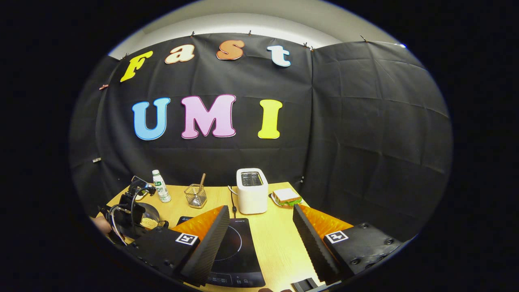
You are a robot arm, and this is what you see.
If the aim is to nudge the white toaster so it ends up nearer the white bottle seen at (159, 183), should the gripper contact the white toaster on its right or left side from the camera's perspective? right
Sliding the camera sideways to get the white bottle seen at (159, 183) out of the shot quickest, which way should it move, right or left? right
